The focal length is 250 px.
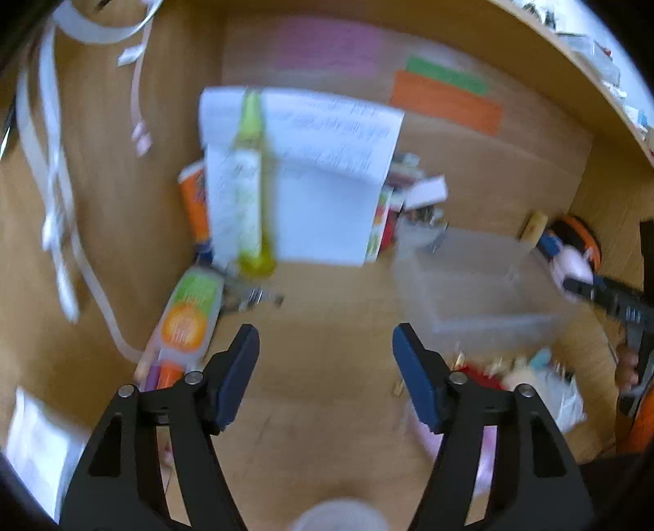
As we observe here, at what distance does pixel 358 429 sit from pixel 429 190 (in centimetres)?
32.4

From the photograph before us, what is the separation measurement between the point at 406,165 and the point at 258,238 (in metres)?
0.21

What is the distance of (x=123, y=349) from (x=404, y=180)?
14.15 inches

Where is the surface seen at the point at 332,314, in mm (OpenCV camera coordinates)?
(6, 57, 282)

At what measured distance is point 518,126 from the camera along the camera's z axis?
313 mm

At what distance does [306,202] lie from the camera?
0.978ft

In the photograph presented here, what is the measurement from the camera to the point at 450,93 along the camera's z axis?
0.982 feet

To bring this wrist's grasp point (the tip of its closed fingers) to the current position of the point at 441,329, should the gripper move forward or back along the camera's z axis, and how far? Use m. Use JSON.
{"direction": "forward", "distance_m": 0.063}

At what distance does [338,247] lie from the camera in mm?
340

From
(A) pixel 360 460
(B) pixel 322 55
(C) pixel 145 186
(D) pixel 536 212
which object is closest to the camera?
(A) pixel 360 460

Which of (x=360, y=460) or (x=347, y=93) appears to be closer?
(x=360, y=460)

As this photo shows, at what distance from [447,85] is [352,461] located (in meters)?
0.50

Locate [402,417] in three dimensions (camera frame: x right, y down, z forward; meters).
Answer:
(0.069, 0.141, 0.193)

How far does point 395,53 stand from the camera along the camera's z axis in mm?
266

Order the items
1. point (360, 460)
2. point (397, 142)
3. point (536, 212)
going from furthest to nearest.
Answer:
point (536, 212)
point (397, 142)
point (360, 460)

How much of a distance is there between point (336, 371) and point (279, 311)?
0.09 m

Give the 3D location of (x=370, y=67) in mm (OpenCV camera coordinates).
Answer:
(64, -292, 285)

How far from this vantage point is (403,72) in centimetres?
28.5

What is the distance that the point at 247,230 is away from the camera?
10.65 inches

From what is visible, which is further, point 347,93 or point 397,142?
point 397,142

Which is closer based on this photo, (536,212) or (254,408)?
(254,408)

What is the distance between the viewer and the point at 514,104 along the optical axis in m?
0.29

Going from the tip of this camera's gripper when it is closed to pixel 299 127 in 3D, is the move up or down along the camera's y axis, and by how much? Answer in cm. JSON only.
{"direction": "up", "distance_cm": 16.6}

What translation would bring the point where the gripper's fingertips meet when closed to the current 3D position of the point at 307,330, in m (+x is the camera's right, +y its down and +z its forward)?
(-0.020, 0.036, 0.131)

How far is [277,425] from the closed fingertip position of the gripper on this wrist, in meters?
0.12

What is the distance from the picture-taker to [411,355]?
0.09 m

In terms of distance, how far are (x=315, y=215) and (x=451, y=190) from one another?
10.87 inches
